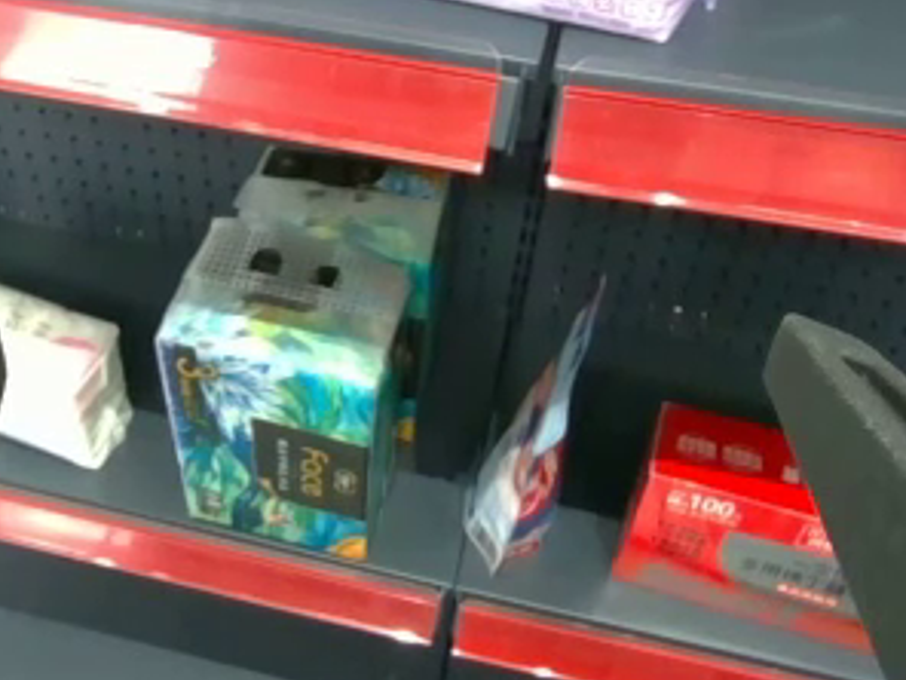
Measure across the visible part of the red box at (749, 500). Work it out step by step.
Real size ≈ 10.2 cm
Edge pixels: (735, 584), (762, 427)
Size in the image = √((762 - 735)² + (584 - 427)²) = 159 px
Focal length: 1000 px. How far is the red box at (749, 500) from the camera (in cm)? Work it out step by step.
Depth = focal length × real size / size in the image = 1000 × 10.2 / 159 = 64.2 cm
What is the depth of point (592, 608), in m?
0.654
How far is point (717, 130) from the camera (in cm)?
37.1
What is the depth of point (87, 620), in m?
1.092
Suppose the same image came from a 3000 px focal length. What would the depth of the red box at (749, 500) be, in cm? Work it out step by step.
Depth = focal length × real size / size in the image = 3000 × 10.2 / 159 = 192.5 cm
